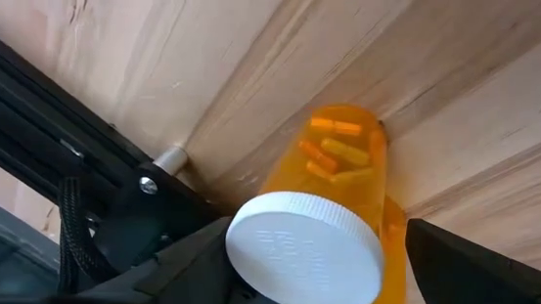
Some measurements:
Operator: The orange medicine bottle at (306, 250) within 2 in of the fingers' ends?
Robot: Yes.
